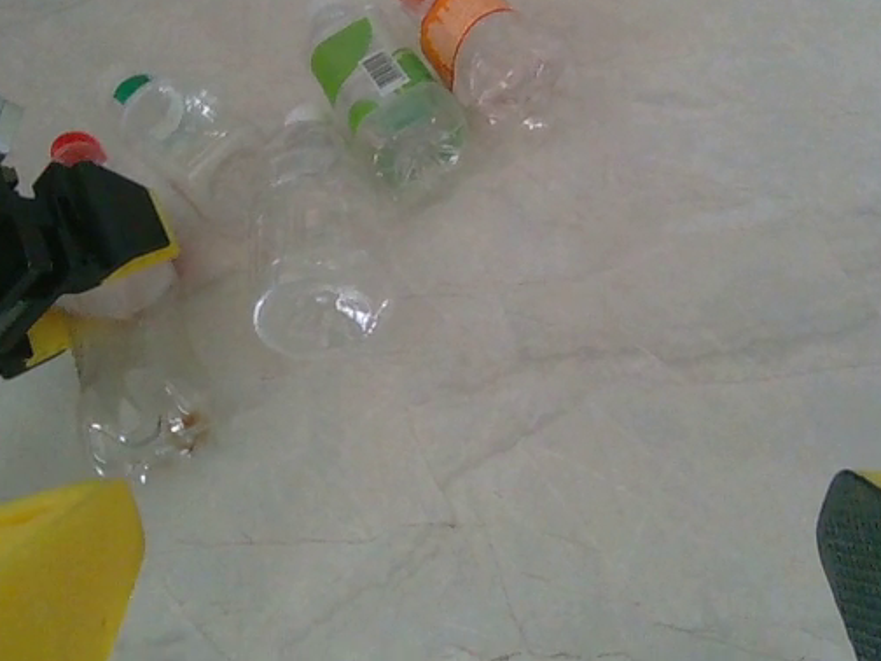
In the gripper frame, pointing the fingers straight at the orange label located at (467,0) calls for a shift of 0.4 centimeters left and 3.0 centimeters up.
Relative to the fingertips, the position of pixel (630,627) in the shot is lower.
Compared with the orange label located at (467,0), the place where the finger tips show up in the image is lower.
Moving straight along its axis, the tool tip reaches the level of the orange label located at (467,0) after 32.9 centimeters.
